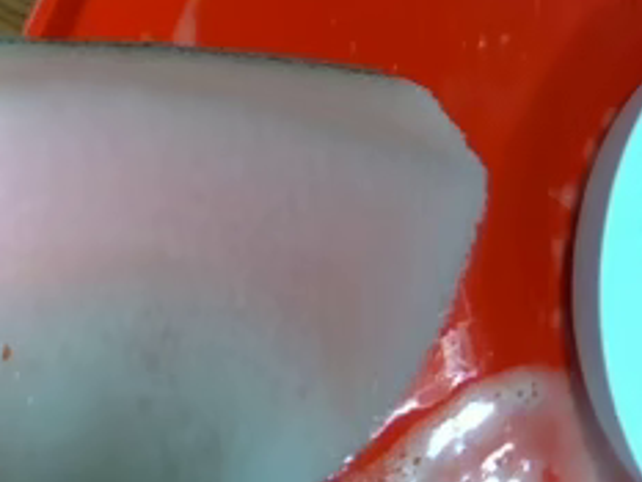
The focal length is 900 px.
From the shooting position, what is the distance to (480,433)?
291 millimetres

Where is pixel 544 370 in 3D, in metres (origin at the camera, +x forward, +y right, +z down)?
(0.302, 0.067, 0.039)

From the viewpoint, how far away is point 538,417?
0.994 feet

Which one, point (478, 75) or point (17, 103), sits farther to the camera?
point (478, 75)

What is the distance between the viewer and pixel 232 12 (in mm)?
231

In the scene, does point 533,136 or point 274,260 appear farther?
point 533,136

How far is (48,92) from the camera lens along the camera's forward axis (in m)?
0.072

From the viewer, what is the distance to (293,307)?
0.250 ft

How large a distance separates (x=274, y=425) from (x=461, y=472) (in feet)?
0.738

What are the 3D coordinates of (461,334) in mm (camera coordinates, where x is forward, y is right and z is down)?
(284, 40, 27)

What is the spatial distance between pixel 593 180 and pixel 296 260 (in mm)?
241

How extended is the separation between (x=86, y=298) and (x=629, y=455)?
0.269 m

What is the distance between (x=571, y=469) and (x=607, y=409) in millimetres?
26

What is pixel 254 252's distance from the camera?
0.244 ft

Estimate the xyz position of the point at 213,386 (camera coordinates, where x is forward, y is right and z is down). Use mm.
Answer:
(73, -9, 12)

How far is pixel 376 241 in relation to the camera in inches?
3.21

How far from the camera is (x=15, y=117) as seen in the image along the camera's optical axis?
0.232 feet

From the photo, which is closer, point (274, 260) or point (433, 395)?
point (274, 260)

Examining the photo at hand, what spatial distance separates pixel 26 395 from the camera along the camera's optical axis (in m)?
0.069

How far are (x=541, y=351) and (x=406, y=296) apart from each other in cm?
22.6

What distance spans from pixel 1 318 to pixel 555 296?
0.251 metres
